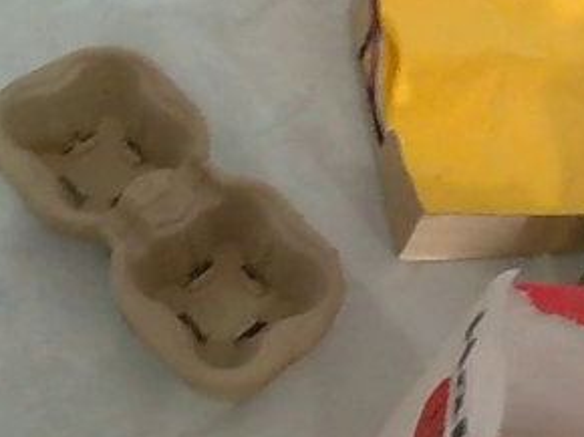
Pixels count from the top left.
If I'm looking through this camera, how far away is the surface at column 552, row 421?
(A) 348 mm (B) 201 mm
A
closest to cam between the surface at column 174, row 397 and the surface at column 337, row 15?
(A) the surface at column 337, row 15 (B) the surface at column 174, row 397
B
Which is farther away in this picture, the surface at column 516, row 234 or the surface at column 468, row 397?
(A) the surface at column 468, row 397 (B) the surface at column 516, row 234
B
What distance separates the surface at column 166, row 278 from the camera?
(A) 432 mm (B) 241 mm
A
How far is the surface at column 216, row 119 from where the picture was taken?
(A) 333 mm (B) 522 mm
B
